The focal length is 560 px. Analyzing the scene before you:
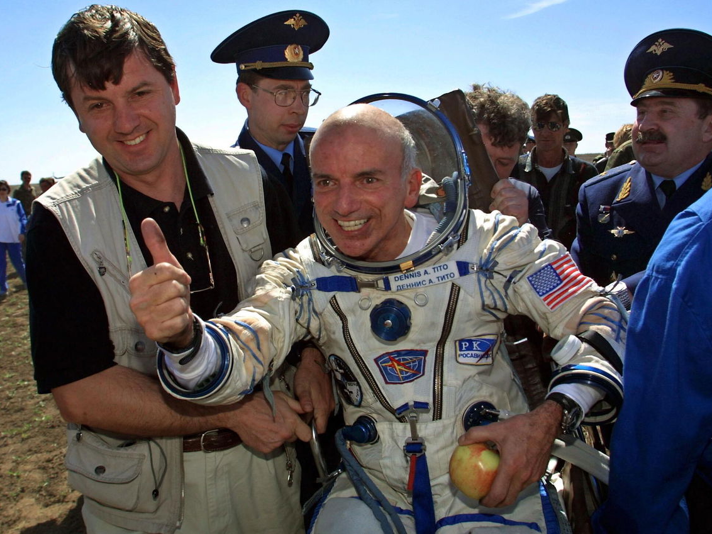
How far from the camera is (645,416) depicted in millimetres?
1557

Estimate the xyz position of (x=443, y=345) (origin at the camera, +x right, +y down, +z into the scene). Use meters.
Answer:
(0.34, 0.30, 2.14)

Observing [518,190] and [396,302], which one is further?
[518,190]

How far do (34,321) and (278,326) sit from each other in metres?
0.88

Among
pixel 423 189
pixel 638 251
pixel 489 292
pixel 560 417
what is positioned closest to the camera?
pixel 560 417

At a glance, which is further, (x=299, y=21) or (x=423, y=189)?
(x=299, y=21)

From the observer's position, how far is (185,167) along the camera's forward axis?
2.50 meters

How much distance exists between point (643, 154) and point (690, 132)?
0.82 ft

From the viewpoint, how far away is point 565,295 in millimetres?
2039

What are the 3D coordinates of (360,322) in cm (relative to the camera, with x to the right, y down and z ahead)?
(2, 22, 217)

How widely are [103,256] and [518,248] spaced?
158cm

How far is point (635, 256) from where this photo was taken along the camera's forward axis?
322 centimetres

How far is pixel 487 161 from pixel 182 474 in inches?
80.6

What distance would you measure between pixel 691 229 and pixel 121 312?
1942 millimetres

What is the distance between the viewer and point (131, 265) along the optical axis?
221 cm

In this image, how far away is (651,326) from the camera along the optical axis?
1.53 meters

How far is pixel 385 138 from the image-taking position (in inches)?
85.2

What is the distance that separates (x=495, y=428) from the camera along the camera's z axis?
1796 mm

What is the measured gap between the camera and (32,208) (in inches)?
82.4

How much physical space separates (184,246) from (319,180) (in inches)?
26.0

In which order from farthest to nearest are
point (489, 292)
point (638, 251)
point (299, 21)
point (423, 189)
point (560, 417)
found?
1. point (299, 21)
2. point (638, 251)
3. point (423, 189)
4. point (489, 292)
5. point (560, 417)

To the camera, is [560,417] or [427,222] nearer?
[560,417]

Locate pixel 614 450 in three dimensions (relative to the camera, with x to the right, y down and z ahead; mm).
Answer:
(763, 540, 1655)
